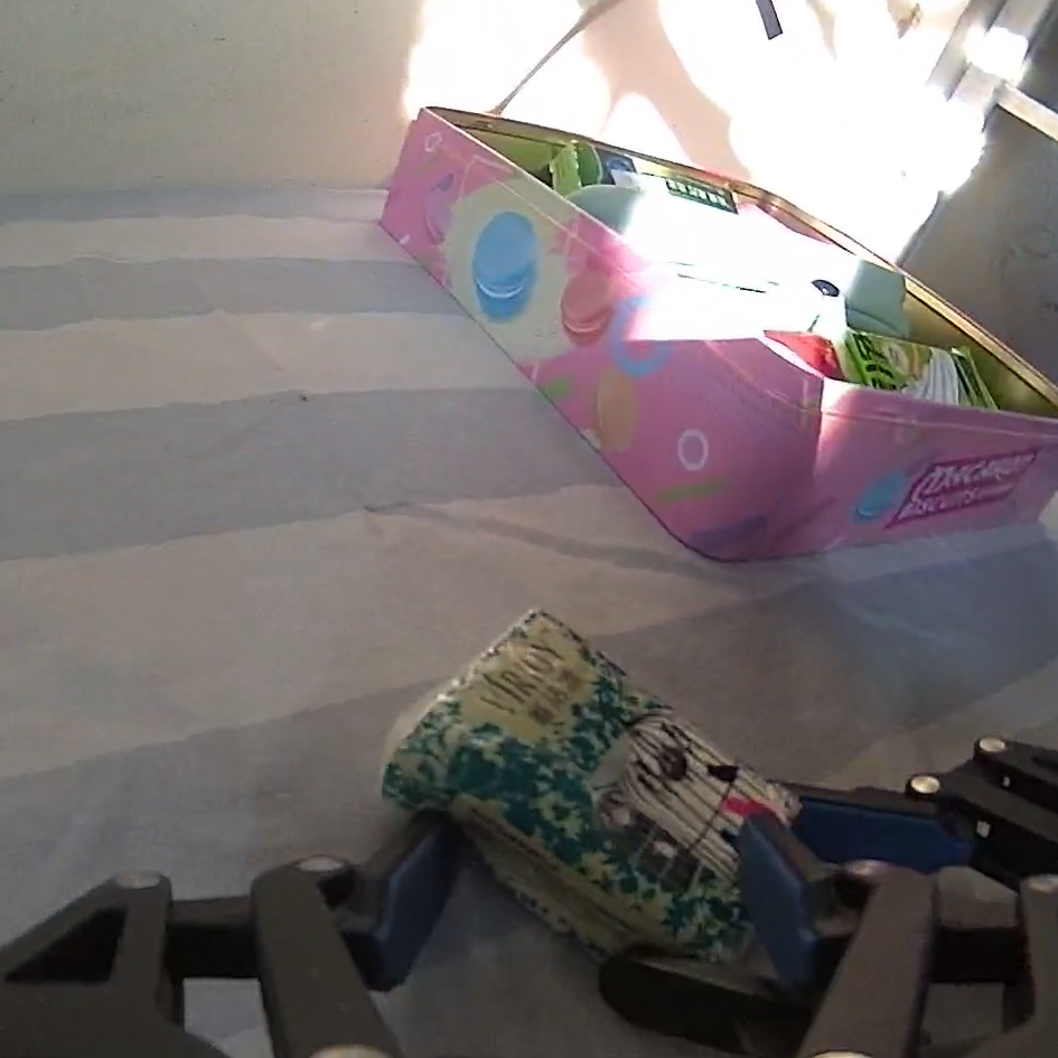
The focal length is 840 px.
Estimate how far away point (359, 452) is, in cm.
24.4
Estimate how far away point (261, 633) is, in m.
0.182
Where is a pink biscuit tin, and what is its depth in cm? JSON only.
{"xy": [755, 452], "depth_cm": 24.7}
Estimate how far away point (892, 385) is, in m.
0.354
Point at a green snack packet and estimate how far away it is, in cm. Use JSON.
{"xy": [599, 806], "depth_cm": 14.7}
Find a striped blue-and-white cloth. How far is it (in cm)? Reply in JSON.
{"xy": [108, 513], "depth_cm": 18.7}
